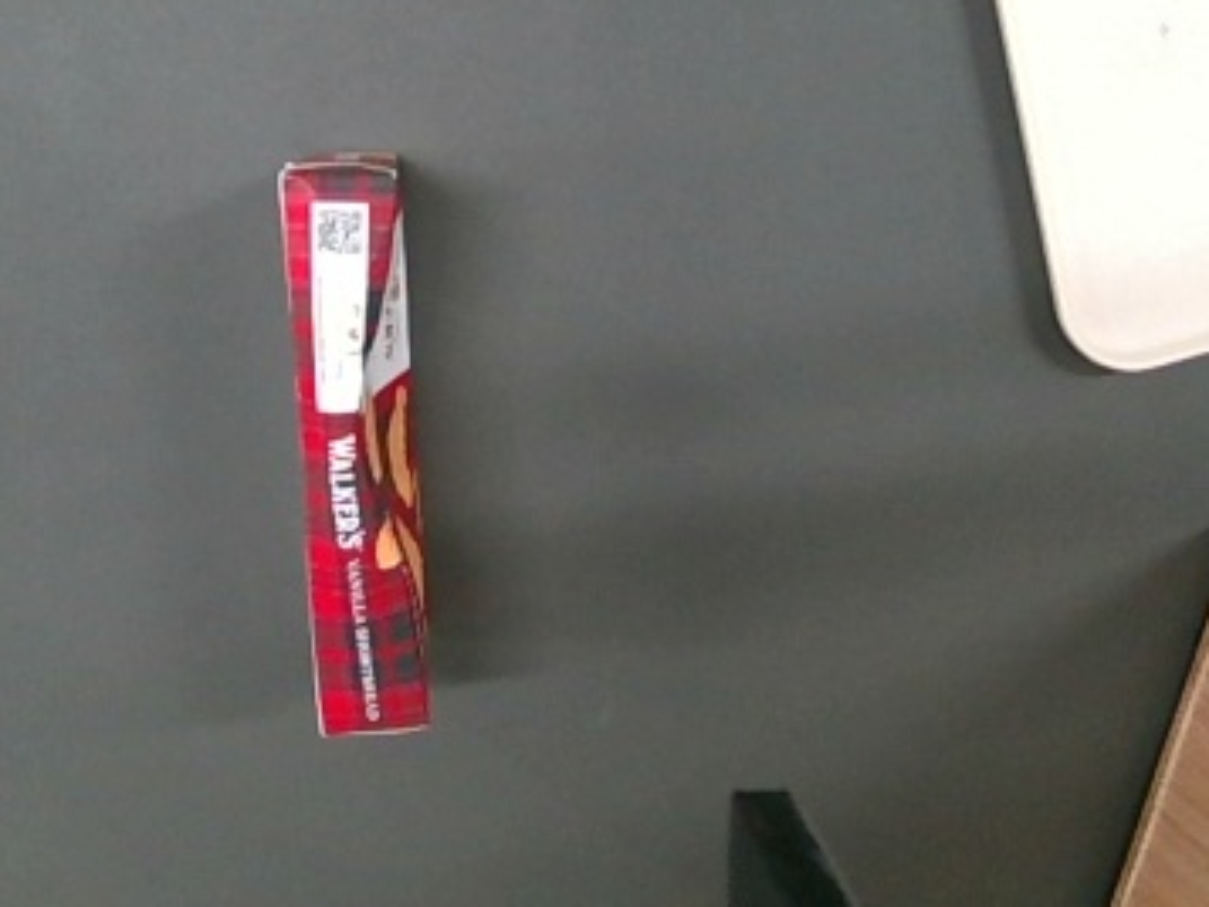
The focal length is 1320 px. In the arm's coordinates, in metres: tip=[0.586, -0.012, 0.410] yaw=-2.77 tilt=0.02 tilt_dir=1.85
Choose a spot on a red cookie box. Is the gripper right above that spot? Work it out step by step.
Red cookie box: pixel (360, 441)
Going straight down, the gripper lands at: (396, 362)
Error right in the picture ≈ -0.013 m
Error up in the picture ≈ -0.024 m
Picture right, in the arm's axes = (cos(yaw), sin(yaw)) = (cos(-2.77), sin(-2.77)) = (-0.932, -0.363)
Picture up, in the arm's axes = (-sin(yaw), cos(yaw)) = (0.363, -0.932)
Move = error right × picture right + error up × picture up = -0.013 × (-0.932, -0.363) + (-0.024) × (0.363, -0.932) = (0.003, 0.027) m
New position = tip + move = (0.586, -0.012) + (0.003, 0.027) = (0.589, 0.015) m
Distance to move = √(0.003² + 0.027²) = 0.027 m
Lined up (within 0.02 m)? 0.027 ≥ 0.02, so no
